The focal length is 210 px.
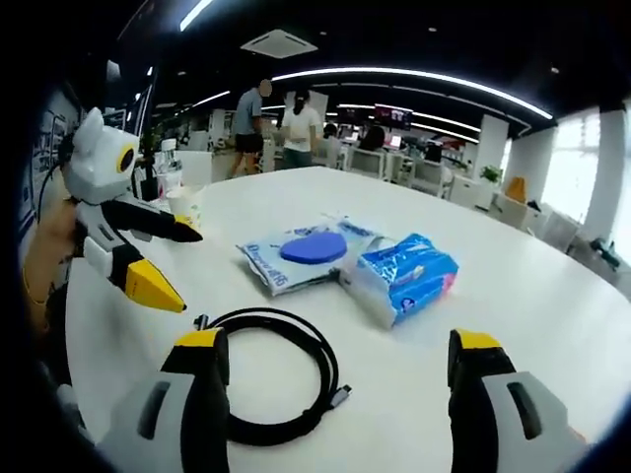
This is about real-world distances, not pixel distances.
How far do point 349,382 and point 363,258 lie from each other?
5.34 inches

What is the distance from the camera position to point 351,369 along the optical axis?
17.1 cm

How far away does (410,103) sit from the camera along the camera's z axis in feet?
13.327

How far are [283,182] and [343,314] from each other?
62.0 centimetres

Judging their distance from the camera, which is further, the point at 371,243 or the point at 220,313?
the point at 371,243

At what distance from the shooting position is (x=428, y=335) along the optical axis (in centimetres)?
21.2

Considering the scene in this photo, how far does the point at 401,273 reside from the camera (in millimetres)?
210

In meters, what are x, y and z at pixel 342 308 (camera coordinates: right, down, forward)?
(0.008, 0.083, 0.242)

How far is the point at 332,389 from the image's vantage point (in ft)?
0.459

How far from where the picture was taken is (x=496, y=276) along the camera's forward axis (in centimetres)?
33.9

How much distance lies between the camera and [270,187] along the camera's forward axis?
657 millimetres

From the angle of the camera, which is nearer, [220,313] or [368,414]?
[368,414]

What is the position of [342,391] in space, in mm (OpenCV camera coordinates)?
(6, 127, 141)

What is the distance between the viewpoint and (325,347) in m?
0.174

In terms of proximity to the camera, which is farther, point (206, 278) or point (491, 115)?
point (491, 115)

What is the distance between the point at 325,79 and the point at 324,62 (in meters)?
0.848

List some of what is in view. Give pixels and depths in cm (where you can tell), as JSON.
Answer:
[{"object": "wipes pack", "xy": [273, 267], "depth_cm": 26.5}, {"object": "cable", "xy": [274, 367]}, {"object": "tissue pack", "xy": [404, 274], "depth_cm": 21.2}, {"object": "cup", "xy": [185, 205], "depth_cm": 26.9}, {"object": "bottle", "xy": [170, 163], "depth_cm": 27.8}]

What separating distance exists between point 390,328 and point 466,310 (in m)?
0.132
